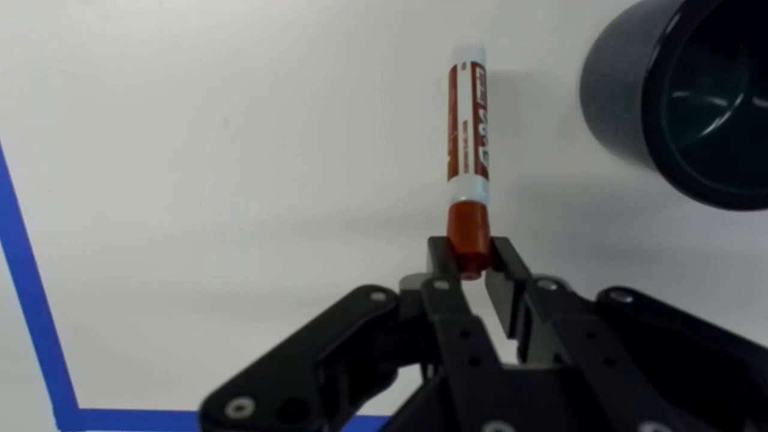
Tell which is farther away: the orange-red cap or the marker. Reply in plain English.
The farther one is the marker.
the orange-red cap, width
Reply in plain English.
It measures about 15 millimeters.
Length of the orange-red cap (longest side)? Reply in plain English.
Somewhere around 30 millimeters.
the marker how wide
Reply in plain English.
Probably around 16 millimeters.
